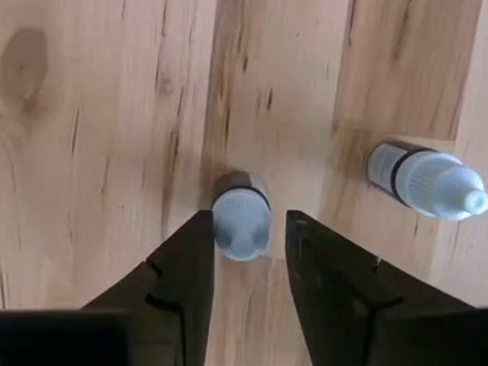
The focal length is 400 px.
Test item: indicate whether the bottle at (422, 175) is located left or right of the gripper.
Right.
